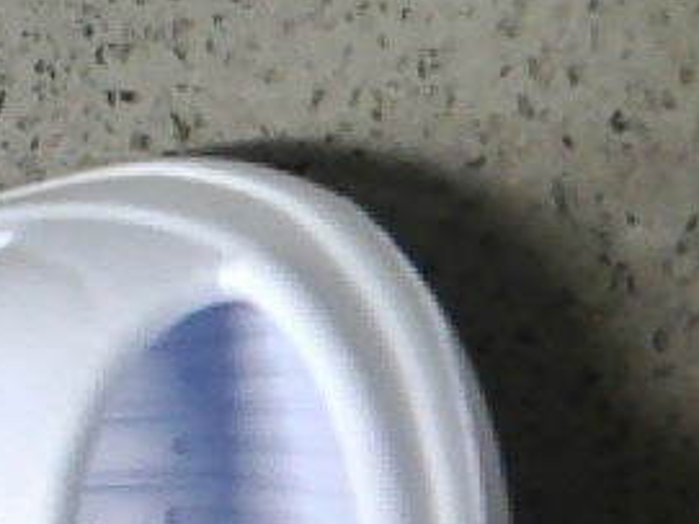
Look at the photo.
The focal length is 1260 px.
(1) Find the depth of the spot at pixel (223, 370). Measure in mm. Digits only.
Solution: 148
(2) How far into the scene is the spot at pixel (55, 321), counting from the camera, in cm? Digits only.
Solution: 13.9
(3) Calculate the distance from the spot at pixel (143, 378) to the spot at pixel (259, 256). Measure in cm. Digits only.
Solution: 3.3
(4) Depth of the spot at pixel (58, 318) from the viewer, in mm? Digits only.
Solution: 139
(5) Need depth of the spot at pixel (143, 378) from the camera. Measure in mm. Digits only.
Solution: 152
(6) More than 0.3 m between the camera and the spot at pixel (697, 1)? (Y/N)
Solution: N.
